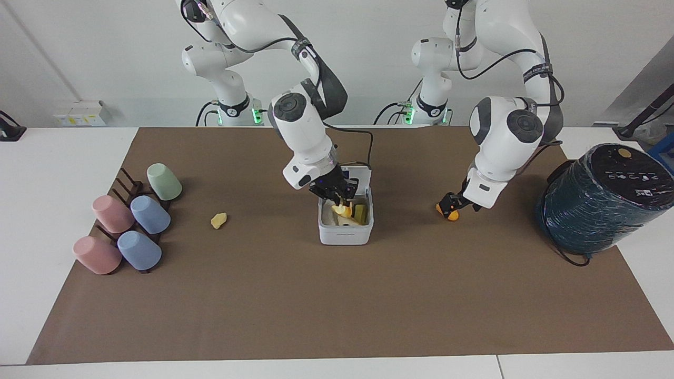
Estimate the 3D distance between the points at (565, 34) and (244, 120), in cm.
165.7
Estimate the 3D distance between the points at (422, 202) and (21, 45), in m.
2.024
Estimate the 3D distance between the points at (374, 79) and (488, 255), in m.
1.227
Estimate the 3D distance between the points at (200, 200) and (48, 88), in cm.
145.2
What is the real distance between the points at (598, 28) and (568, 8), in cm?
22.7
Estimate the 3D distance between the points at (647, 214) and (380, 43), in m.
1.304
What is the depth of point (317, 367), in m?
0.769
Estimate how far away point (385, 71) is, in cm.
178.3
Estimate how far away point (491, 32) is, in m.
0.722
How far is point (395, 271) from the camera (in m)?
0.910
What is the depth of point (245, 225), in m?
0.990
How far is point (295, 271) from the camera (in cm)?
90.3
